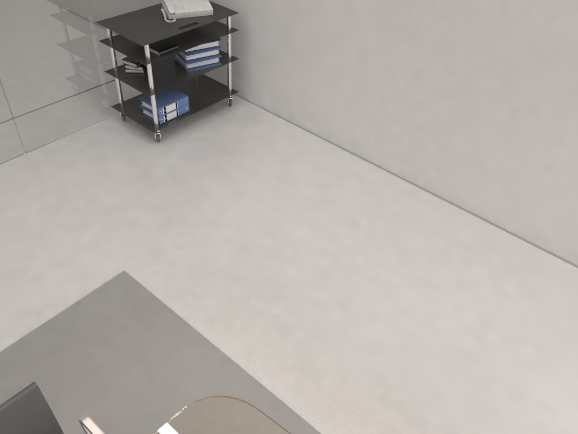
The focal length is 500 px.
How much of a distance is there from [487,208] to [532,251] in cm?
43

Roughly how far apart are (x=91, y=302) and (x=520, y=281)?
2.70 meters

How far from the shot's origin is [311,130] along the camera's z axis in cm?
444

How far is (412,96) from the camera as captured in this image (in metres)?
3.61

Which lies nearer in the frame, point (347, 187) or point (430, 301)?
point (430, 301)

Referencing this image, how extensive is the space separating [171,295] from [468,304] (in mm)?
1828

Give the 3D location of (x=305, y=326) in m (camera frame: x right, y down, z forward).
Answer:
(0.09, 0.64, 2.91)

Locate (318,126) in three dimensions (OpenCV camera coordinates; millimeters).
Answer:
(258, -784, 4361)

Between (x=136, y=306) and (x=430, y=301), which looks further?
(x=430, y=301)

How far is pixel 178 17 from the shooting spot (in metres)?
3.95

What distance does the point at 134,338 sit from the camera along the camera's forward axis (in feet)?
9.08

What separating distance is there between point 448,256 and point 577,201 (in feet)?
2.86

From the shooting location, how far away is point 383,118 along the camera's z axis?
387 centimetres

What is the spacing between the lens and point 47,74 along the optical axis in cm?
377

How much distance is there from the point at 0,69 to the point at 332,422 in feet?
10.4

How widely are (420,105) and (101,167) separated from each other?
2.45 metres

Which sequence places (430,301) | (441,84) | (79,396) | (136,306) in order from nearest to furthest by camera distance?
(79,396), (136,306), (430,301), (441,84)

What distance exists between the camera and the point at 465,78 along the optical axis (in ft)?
10.8

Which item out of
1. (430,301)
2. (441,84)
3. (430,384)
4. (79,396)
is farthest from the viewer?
(441,84)

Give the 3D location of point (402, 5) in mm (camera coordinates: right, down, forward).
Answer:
(756, -1405, 3326)

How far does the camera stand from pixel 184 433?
1682 mm

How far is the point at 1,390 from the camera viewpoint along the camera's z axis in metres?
2.49

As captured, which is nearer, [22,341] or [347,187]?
[22,341]
